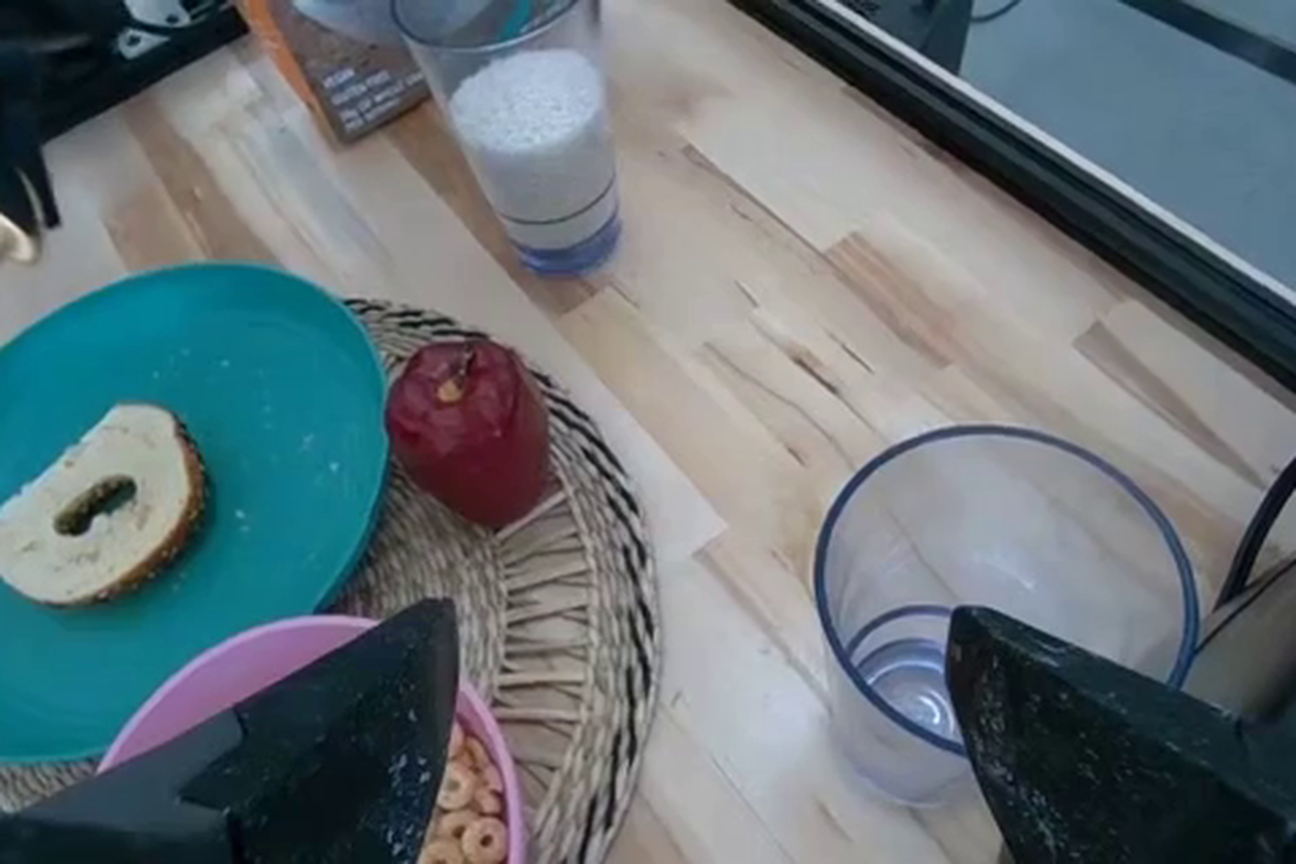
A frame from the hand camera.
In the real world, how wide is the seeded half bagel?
Looks like 9.7 centimeters.
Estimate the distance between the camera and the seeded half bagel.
The seeded half bagel sits about 39.3 centimeters away.
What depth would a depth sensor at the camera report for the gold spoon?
About 44.1 centimeters.
